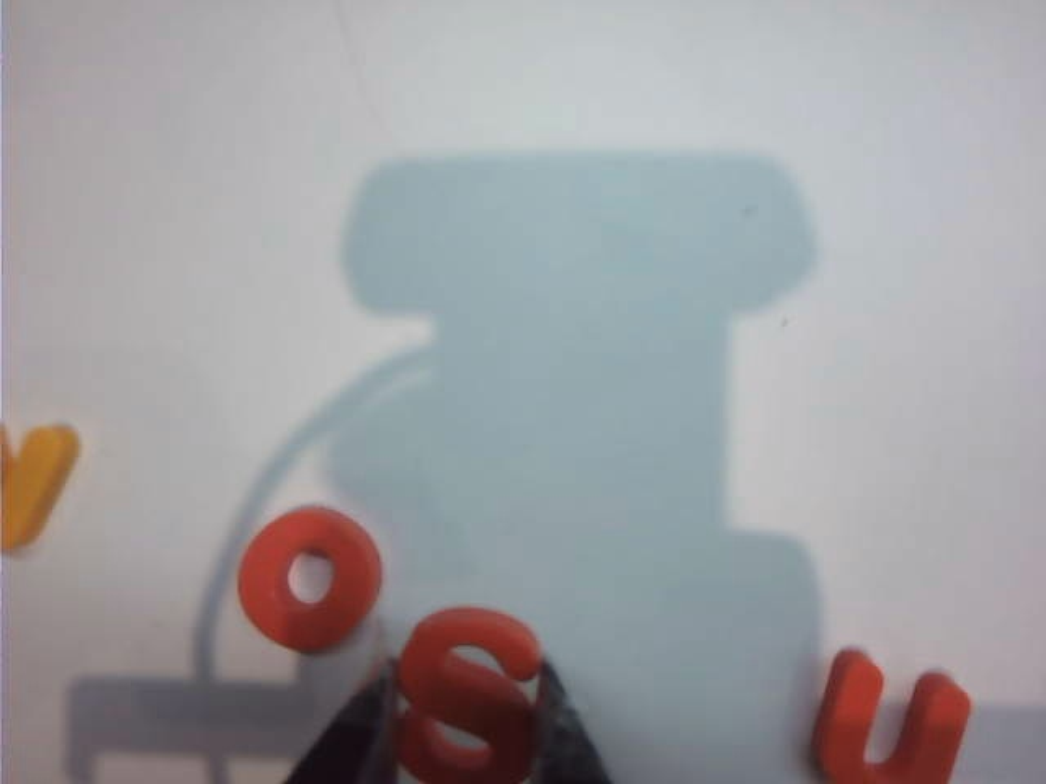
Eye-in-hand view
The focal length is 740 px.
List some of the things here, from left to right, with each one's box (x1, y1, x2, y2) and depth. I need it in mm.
red letter o: [239, 506, 381, 652]; 133 mm
red letter u: [814, 648, 971, 784]; 127 mm

